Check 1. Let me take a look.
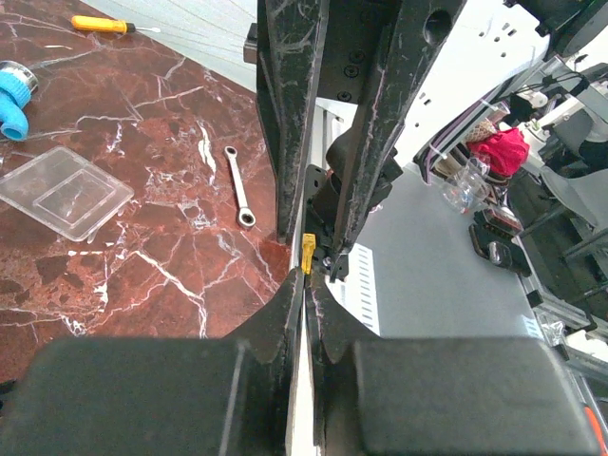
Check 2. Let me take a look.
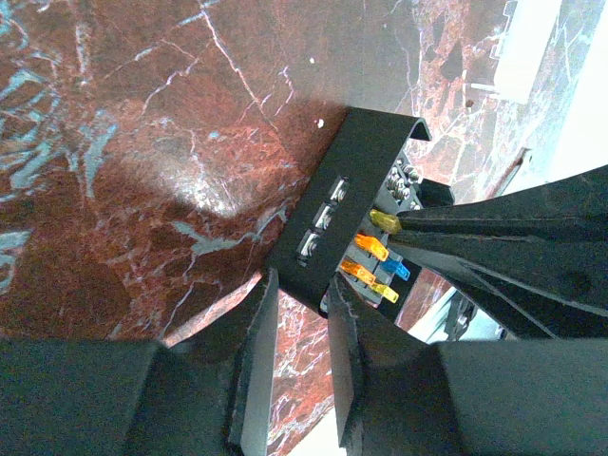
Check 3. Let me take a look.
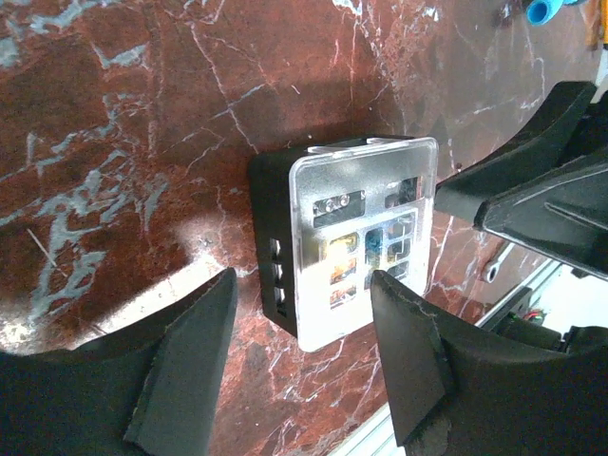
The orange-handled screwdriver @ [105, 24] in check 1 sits fifty-three centimetres from the camera.
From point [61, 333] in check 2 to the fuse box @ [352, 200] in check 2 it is ten centimetres.
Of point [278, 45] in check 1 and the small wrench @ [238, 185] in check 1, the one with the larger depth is the small wrench @ [238, 185] in check 1.
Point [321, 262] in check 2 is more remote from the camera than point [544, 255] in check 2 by three centimetres.
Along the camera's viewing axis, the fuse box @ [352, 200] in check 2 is fourteen centimetres out.
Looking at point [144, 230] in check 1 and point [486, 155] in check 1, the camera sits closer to point [144, 230] in check 1.
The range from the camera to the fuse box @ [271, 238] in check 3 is sixteen centimetres.
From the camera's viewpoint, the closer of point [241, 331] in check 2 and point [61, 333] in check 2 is point [241, 331] in check 2.
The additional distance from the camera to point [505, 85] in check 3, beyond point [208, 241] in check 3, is sixteen centimetres.
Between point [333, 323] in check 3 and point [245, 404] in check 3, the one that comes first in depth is point [333, 323] in check 3.
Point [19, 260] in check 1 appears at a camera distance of thirty centimetres.
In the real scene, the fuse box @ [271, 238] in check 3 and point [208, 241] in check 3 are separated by three centimetres, point to point.
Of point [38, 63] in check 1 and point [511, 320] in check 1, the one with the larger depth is point [511, 320] in check 1.
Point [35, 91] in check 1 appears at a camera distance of thirty-nine centimetres.
